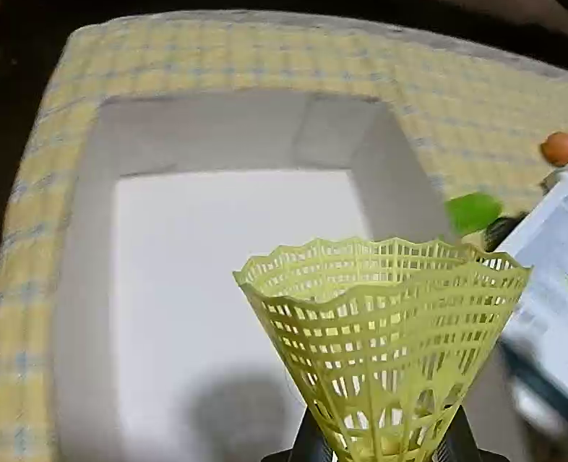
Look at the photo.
Prompt: How far is it from the surface at (478, 426) over to the surface at (507, 113)?
Response: The 3D distance between the surface at (478, 426) and the surface at (507, 113) comes to 40 cm.

Prompt: Camera distance of the surface at (489, 221)?
Response: Seen from the camera, the surface at (489, 221) lies at a depth of 34 cm.

Prompt: the depth at the surface at (82, 48)?
Response: The camera is separated from the surface at (82, 48) by 41 cm.

Prompt: Tell me the distance from the viewpoint to the surface at (129, 340).
Response: The range from the camera to the surface at (129, 340) is 25 cm.

Prompt: From the camera, how far is the surface at (478, 426)?
Response: The surface at (478, 426) lies at roughly 19 cm from the camera.

Prompt: Do you think the surface at (192, 227) or the surface at (507, 113) is closer to the camera?
Response: In the depth comparison of the surface at (192, 227) and the surface at (507, 113), the closer one is the surface at (192, 227).

Prompt: Report the point-to-point distance between the surface at (129, 340) and the surface at (489, 221).
Response: Straight-line distance, the surface at (129, 340) to the surface at (489, 221): 29 cm.

Prompt: Could you estimate how far the surface at (247, 92) is from the camera?
Response: Seen from the camera, the surface at (247, 92) lies at a depth of 28 cm.

